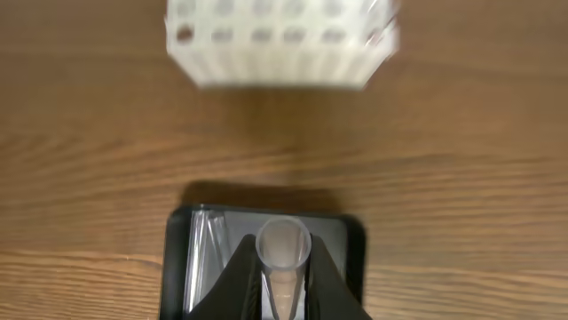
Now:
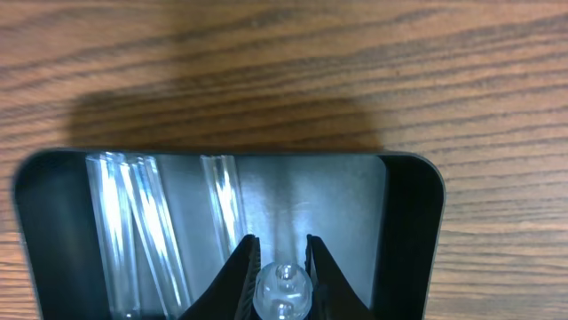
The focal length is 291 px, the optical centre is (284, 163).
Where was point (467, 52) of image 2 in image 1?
[382, 169]
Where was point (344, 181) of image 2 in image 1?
[321, 234]
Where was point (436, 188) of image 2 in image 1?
[359, 232]
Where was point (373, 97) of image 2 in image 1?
[335, 189]
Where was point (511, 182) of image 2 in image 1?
[417, 240]
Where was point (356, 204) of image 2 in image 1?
[328, 248]
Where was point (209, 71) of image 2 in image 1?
[255, 173]
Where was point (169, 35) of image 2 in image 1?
[237, 156]
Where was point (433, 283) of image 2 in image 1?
[378, 304]
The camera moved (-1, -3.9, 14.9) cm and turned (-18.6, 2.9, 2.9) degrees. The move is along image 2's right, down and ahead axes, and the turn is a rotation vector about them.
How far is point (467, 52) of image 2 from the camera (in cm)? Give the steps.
Same point in image 1: (382, 169)
Lens distortion: small
Corrected for the turn = (382, 169) rotated by (18.6, -2.9, -2.9) degrees = (368, 68)
Disparity in x = 368 − 467 = -99 px
Pixels from centre = 368 − 284 = 84 px
Depth = (focal length × move right − pixels from centre × move ahead) / disparity = (291 × (-1) − 84 × 14.9) / (-99) = (-291 − 1251.6) / (-99) = -1542.6 / (-99) = 15.6 cm
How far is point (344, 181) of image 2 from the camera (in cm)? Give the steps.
Same point in image 1: (321, 234)
Lens distortion: small
Corrected for the turn = (321, 234) rotated by (18.6, -2.9, -2.9) degrees = (306, 136)
Disparity in y = 136 − 181 = -45 px
Pixels from centre = 136 − 163 = -27 px
Depth = (focal length × move down − pixels from centre × move ahead) / disparity = (291 × (-3.9) − (-27) × 14.9) / (-45) = (-1134.9 − (-402.3)) / (-45) = -732.6 / (-45) = 16.3 cm
